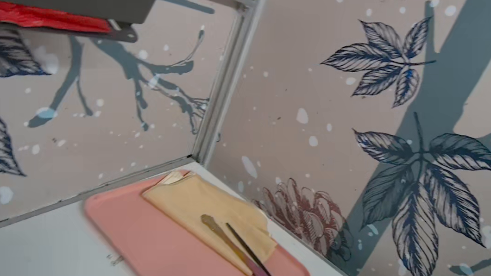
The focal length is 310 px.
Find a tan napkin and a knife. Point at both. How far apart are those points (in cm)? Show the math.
Tan napkin: at (184, 197), depth: about 66.7 cm
Knife: at (209, 221), depth: about 64.2 cm
Gap across the image: about 7.1 cm
Depth gap = 66.7 - 64.2 = 2.5 cm
Total distance = sqrt(gap across the image^2 + depth gap^2) = sqrt(7.1^2 + 2.5^2) = 7.5 cm
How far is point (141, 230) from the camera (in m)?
0.561
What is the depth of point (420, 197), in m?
0.663
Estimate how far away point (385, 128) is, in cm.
66.7
